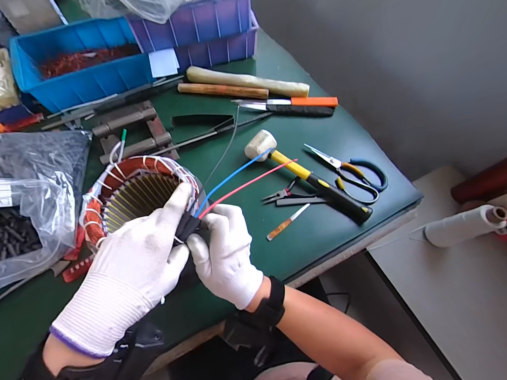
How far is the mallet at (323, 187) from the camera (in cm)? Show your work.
Edges: (251, 139), (363, 222)
Real size across the view ≈ 28.9 cm
Size in pixels = √((363 - 251)² + (222 - 139)²) = 139 px
Focal length ≈ 230 px
Distance = focal length · real size / size in pixels = 230 · 28.9 / 139 = 47.8 cm
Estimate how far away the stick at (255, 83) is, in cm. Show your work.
Edges: (186, 73), (308, 92)
Real size across the view ≈ 32.7 cm
Size in pixels = √((308 - 186)² + (92 - 73)²) = 123 px
Distance = focal length · real size / size in pixels = 230 · 32.7 / 123 = 61.1 cm
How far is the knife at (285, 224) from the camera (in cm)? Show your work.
Edges: (267, 239), (309, 203)
Real size across the view ≈ 11.0 cm
Size in pixels = √((309 - 267)² + (239 - 203)²) = 55 px
Distance = focal length · real size / size in pixels = 230 · 11.0 / 55 = 46.0 cm
